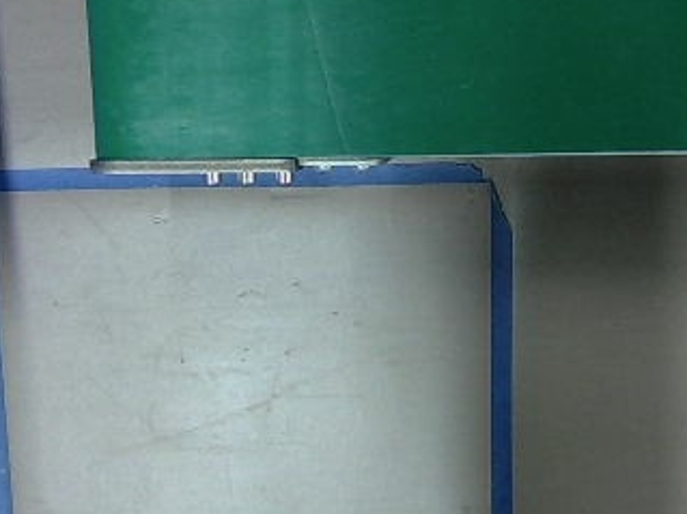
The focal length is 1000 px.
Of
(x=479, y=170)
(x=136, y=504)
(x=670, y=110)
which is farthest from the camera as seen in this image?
(x=136, y=504)

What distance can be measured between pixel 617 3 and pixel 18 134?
0.889 ft

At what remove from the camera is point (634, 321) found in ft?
1.507

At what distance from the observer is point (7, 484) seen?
1.615 ft

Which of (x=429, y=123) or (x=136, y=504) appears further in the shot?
(x=136, y=504)

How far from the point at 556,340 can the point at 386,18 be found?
17.5 centimetres

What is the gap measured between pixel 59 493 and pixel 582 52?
318mm

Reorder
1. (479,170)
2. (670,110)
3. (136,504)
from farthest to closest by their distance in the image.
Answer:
(136,504) > (479,170) > (670,110)

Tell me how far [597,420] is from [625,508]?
47 millimetres

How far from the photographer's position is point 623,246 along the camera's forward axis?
0.455m

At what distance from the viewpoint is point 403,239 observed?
1.519 feet

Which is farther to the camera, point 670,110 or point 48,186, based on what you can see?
point 48,186

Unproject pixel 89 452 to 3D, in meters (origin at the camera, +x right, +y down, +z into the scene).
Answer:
(-0.120, 0.093, 0.487)

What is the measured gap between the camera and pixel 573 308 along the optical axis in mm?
461

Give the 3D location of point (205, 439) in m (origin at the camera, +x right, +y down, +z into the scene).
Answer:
(-0.065, 0.087, 0.482)

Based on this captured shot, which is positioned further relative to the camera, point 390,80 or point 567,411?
point 567,411

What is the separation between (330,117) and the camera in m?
0.386

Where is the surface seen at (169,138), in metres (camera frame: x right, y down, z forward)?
(-0.066, -0.045, 0.392)

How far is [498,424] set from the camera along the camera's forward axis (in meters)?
0.470

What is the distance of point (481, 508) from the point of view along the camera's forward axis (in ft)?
1.563

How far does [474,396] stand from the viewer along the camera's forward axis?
0.470 metres

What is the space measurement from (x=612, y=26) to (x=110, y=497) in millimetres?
316

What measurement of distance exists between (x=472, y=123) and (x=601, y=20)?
0.063 meters
